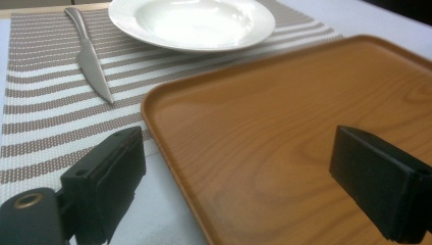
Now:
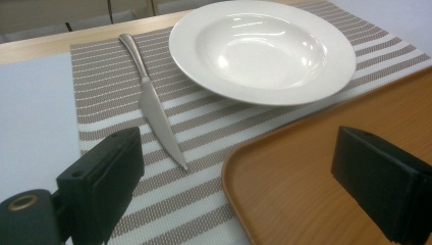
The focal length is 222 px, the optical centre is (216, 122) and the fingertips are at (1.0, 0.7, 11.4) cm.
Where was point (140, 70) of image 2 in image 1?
[81, 34]
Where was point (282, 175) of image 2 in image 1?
[201, 108]
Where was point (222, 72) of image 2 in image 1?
[160, 37]
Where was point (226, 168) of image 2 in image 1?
[146, 101]
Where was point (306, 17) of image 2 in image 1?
out of view
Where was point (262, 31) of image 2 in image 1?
[198, 8]
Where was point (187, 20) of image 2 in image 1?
out of view
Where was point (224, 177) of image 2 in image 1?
[144, 107]
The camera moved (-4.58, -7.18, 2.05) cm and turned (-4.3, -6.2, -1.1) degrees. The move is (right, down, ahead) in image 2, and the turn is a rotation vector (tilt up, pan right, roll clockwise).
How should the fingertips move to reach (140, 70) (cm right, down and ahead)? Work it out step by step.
Match in image 1: (81, 34)
Lens distortion: small
Without the rotation = (81, 34) rotated by (4.3, 6.2, 1.1) degrees = (110, 18)
Disparity in y = 18 − 70 = -52 px
Pixels from centre = 18 − 122 = -104 px
Depth = (focal length × move down − pixels from centre × move ahead) ÷ disparity = (222 × (-7.18) − (-104) × 2.05) ÷ (-52) = (-1593.96 − (-213.2)) ÷ (-52) = -1380.76 ÷ (-52) = 26.6 cm
Right of the camera = (x − centre x) × depth ÷ focal length = (140 − 216) × 26.6 ÷ 222 = -9.1 cm
Down from the camera = (y − centre y) × depth ÷ focal length = (70 − 122) × 26.6 ÷ 222 = -6.2 cm
Offset = (right, down, depth) − fingertips = (-9.1, -6.2, 26.6) − (1.0, 0.7, 11.4) = (-10.1, -6.9, 15.2) cm
If I closed now, would that point be between the fingertips? no
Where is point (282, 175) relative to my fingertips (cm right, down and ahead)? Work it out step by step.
Match in image 1: (201, 108)
Lens distortion: small
Without the rotation = (201, 108) rotated by (4.3, 6.2, 1.1) degrees = (225, 91)
Disparity in y = 91 − 175 = -84 px
Pixels from centre = 91 − 122 = -31 px
Depth = (focal length × move down − pixels from centre × move ahead) ÷ disparity = (222 × (-7.18) − (-31) × 2.05) ÷ (-84) = (-1593.96 − (-63.55)) ÷ (-84) = -1530.41 ÷ (-84) = 18.2 cm
Right of the camera = (x − centre x) × depth ÷ focal length = (282 − 216) × 18.2 ÷ 222 = 5.4 cm
Down from the camera = (y − centre y) × depth ÷ focal length = (175 − 122) × 18.2 ÷ 222 = 4.3 cm
Offset = (right, down, depth) − fingertips = (5.4, 4.3, 18.2) − (1.0, 0.7, 11.4) = (4.4, 3.6, 6.8) cm
If I closed now, would that point be between the fingertips? no
